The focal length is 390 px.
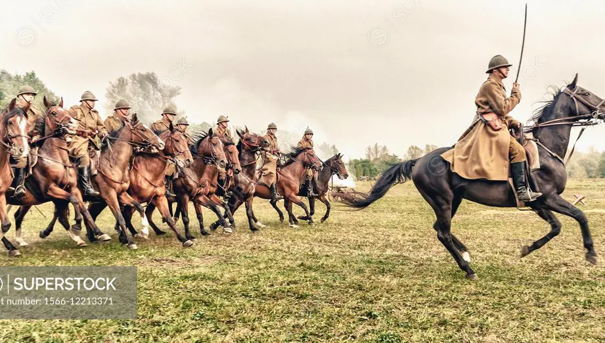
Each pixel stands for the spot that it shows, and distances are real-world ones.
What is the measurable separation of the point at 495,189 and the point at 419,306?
3111 millimetres

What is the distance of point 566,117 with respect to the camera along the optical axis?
749 cm

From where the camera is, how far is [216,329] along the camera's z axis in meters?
4.58

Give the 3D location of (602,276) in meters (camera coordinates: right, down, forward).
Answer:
(5.30, 1.86, 6.90)

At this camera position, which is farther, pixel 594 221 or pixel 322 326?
pixel 594 221

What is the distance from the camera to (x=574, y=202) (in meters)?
24.2

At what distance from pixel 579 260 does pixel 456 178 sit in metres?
3.38

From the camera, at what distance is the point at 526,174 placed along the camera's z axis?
7104 millimetres

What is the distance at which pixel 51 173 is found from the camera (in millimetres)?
8886

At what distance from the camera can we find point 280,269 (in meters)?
7.53

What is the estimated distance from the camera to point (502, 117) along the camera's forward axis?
719 centimetres

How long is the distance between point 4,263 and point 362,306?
22.9 feet

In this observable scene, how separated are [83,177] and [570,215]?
34.3 ft

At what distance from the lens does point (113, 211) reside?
9.67 metres

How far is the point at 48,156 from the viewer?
8.97 metres

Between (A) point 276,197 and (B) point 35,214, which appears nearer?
(A) point 276,197

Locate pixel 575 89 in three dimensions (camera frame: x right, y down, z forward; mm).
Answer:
(5338, -1600, 7595)

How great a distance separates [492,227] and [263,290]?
10.9 metres

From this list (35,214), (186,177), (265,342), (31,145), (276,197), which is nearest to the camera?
(265,342)

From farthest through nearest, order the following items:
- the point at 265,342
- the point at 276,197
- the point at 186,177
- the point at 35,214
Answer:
the point at 35,214, the point at 276,197, the point at 186,177, the point at 265,342

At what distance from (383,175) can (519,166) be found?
9.24ft

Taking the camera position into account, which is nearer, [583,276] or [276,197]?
[583,276]

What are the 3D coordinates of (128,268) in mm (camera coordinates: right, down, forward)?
(-3207, 1785, 7377)
